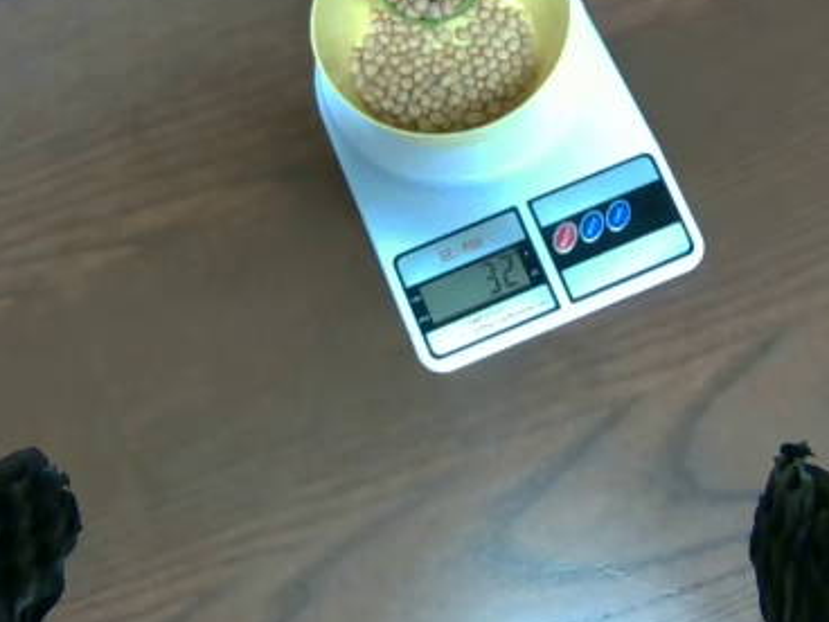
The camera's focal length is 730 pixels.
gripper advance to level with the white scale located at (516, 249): 255 millimeters
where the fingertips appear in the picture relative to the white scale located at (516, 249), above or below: below
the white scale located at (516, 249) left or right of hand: right
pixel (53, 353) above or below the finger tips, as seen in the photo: above
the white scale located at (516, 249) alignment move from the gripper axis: right 48 millimeters, down 89 millimeters
